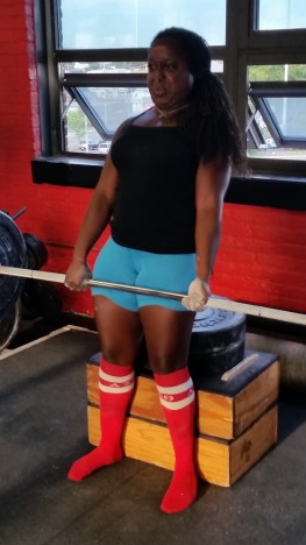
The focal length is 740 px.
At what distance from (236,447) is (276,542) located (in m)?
0.31

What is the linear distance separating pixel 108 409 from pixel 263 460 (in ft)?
1.72

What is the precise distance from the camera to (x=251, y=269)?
3055 millimetres

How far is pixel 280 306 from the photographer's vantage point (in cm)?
301

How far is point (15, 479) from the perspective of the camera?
2.22 meters

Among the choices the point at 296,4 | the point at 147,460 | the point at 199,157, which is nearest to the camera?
the point at 199,157

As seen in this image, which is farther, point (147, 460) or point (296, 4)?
point (296, 4)

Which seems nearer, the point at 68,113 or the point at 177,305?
the point at 177,305

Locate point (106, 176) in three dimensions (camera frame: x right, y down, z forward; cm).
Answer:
(-13, -27, 210)

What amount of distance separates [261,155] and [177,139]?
4.08 feet

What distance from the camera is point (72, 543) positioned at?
1.91m

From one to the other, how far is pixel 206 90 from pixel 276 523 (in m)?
1.17

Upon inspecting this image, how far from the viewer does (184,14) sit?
10.2 ft

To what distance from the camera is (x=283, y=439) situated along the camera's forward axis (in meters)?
2.46

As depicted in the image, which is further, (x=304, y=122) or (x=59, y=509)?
(x=304, y=122)

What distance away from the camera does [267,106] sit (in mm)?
3032

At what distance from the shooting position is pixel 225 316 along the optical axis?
7.70 ft

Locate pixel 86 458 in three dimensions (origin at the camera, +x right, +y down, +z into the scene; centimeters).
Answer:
(-20, 56, 223)

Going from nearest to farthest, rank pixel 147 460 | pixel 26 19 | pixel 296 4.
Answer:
1. pixel 147 460
2. pixel 296 4
3. pixel 26 19

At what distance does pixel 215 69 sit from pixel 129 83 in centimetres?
45

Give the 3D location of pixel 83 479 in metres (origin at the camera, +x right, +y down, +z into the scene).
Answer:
(-0.21, 0.62, 2.20)

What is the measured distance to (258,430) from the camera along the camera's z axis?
2.29 metres

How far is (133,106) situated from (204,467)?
1860 millimetres
